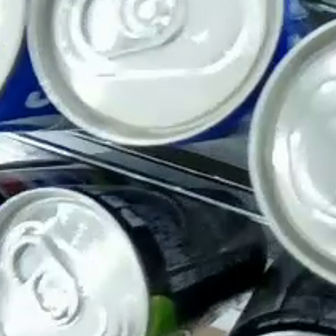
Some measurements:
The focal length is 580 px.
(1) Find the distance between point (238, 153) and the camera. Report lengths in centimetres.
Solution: 23.6 centimetres
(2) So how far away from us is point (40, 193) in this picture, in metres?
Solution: 0.136 metres
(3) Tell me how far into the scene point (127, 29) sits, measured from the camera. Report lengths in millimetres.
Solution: 109 millimetres
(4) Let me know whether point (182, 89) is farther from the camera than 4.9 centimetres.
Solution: yes
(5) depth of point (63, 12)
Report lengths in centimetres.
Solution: 11.4 centimetres
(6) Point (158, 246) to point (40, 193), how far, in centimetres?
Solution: 3.3 centimetres
